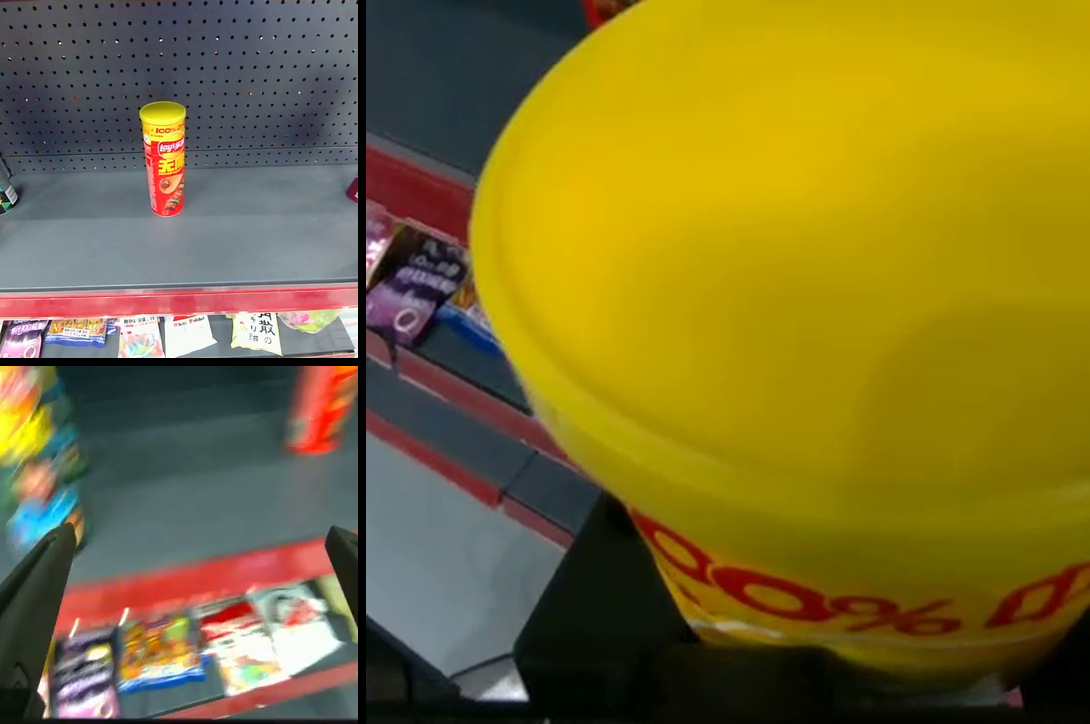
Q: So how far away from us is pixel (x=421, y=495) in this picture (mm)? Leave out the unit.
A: 1280
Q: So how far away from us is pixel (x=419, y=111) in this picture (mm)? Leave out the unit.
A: 432
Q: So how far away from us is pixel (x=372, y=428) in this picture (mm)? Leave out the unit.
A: 1313
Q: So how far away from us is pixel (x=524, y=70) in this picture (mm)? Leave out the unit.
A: 450
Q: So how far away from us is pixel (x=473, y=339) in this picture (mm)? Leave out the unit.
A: 850
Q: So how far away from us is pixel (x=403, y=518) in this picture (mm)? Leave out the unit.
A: 1267
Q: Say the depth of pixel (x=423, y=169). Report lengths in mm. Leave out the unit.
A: 404
